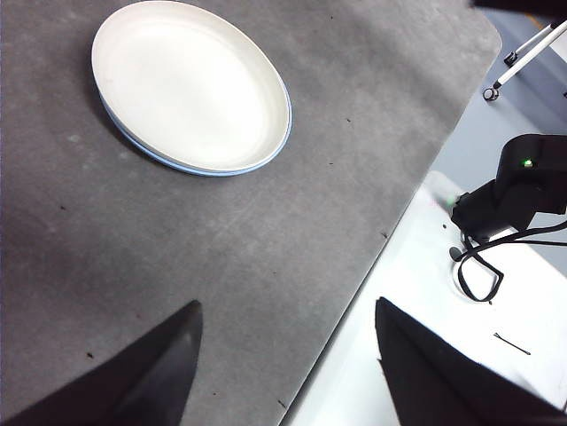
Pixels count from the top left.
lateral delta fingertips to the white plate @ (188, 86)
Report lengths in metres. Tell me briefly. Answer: 0.111 metres to the left, roughly.
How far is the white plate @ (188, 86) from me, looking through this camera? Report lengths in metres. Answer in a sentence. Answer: I'd say 0.434 metres.
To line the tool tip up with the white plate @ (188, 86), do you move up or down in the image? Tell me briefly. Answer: Direction: up.
